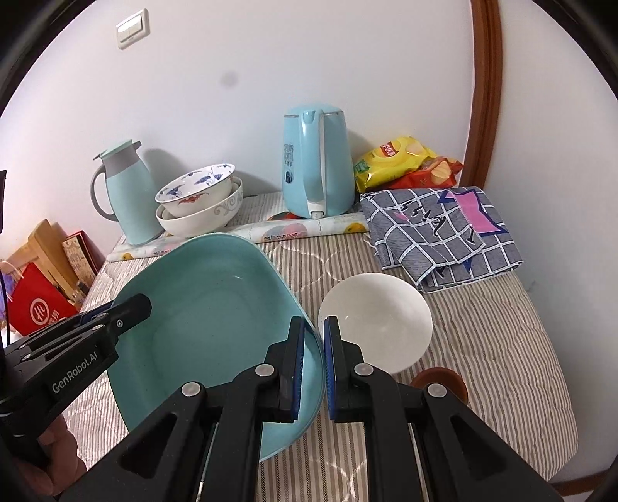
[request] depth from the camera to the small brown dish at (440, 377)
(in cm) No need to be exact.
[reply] Roughly 21 cm from the viewpoint.
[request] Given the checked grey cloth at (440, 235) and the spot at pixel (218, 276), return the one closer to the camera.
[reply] Looks like the spot at pixel (218, 276).
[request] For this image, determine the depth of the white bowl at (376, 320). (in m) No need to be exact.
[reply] Around 0.29 m.
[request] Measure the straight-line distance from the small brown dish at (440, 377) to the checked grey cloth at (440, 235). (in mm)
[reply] Close to 226 mm.
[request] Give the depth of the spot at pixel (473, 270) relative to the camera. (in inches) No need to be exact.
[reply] The depth is 13 in.
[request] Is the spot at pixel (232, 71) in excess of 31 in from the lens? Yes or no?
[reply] No.
